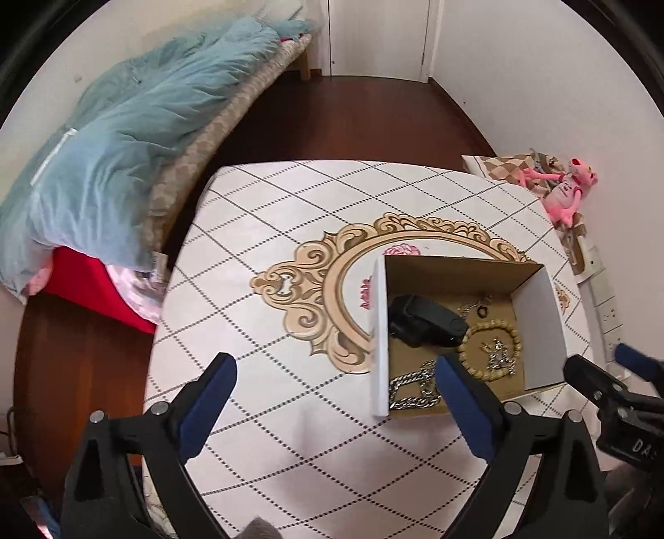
Prompt: In terms of distance from the camera, by what margin does the surface at [117, 311] exceed the surface at [239, 200]?
Response: 3.0in

Prompt: In terms of distance from the camera, by what margin does the surface at [295, 132] exceed the patterned bench @ [270, 415]?
Response: 38.2in

Prompt: In terms of distance from the camera, by what margin does the surface at [353, 186] exceed the brown cardboard box @ [540, 307]?
Response: 5.3in

